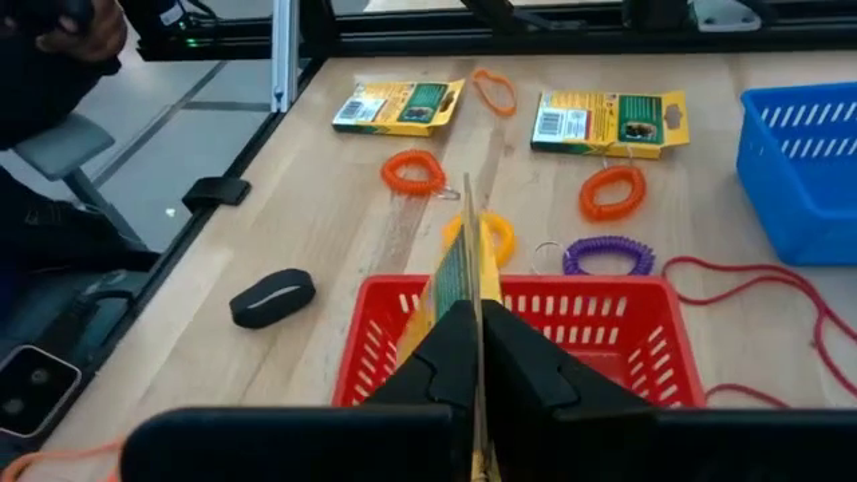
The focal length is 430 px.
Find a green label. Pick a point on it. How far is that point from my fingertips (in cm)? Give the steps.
Where the fingertips would meet: pixel (472, 316), depth ≈ 10.9 cm
Green label: pixel (640, 114), depth ≈ 35.3 cm
Forward = object depth - fingertip depth = 35.3 - 10.9 = 24.4 cm
Right of the fingertips ≈ 16.2 cm
Down from the fingertips ≈ -12.4 cm
Straight-line distance = √(forward² + right² + down²) = √(24.4² + 16.2² + (-12.4)²) = 31.8 cm
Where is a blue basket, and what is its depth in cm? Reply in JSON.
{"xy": [798, 131], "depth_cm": 29.5}
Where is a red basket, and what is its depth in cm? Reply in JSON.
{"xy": [608, 316], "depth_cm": 22.1}
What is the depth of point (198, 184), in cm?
38.4
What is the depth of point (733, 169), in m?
0.316
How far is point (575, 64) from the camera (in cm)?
43.3
